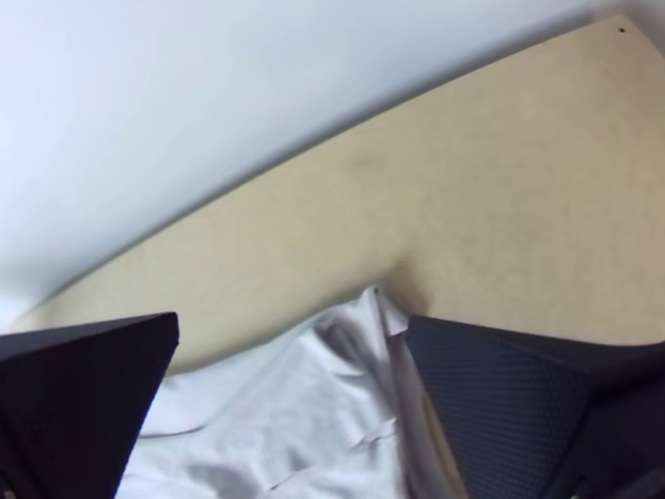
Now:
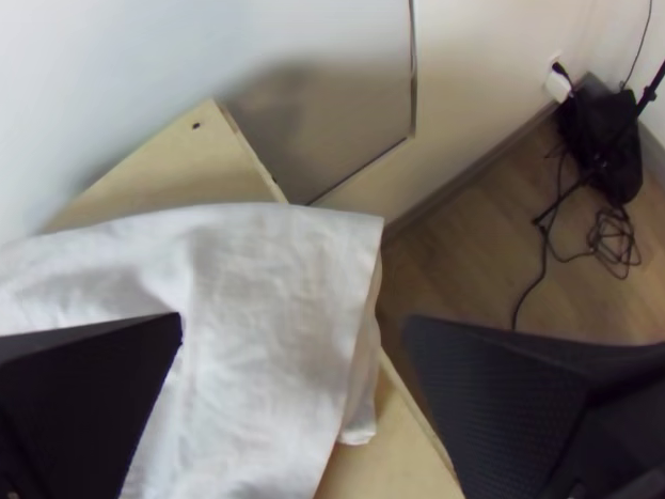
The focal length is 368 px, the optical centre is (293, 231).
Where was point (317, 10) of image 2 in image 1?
out of view
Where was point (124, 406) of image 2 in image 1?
on the gripper
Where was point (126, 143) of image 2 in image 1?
[531, 24]
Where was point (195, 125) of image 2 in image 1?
[621, 30]
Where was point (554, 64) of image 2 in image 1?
out of view
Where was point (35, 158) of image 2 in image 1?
[465, 3]
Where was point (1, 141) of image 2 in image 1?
out of view
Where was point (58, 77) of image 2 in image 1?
out of view
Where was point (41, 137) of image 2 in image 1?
out of view
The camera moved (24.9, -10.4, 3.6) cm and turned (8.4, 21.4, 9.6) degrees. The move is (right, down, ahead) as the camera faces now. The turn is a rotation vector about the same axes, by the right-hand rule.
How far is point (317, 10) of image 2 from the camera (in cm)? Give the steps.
In image 1: out of view, so can't triangulate
Depth by eye ≈ 31.4 cm
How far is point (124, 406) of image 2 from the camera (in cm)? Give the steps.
In image 1: it moves with the camera, so can't triangulate
Depth by eye ≈ 7.1 cm
